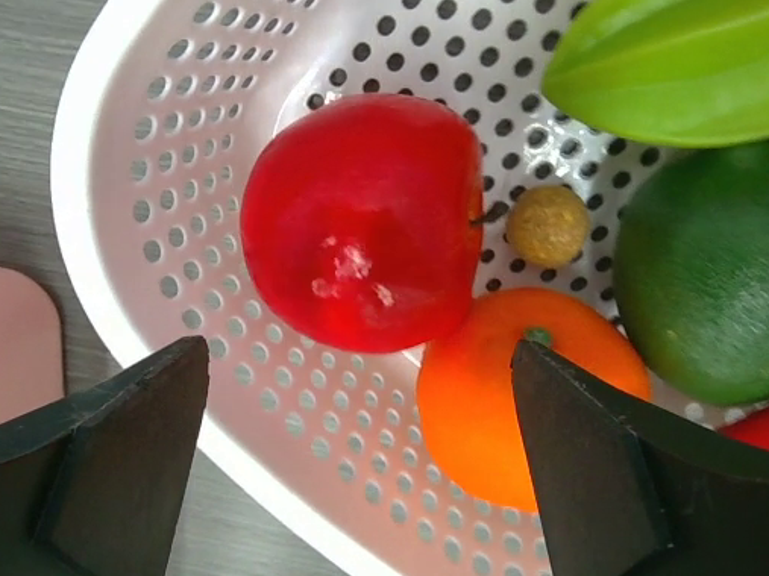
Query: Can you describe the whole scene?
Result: A white basket with round holes sits on a grey surface that looks like wood. Inside are a shiny red fruit, an orange one, a small yellowish-brown ball and some green pieces, with a bit of something red at the right edge. Two dark gripper fingers reach in from the bottom, and part of a pink object shows at the left.
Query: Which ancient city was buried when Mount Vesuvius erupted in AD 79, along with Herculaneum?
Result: The city of Pompeii was buried by the eruption.
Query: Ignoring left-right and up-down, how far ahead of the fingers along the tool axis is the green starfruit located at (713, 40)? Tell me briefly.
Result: Approx. 6.2 cm.
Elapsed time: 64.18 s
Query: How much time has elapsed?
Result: 64.18 seconds
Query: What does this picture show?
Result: It shows colorful fruit, possibly artificial, in a white basket full of holes, with two dark gripper fingers in front.
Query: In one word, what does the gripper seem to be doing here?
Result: Grasping
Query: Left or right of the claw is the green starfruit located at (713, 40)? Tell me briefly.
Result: The green starfruit located at (713, 40)? right.
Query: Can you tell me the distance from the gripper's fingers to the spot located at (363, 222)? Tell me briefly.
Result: 3.3 cm away.
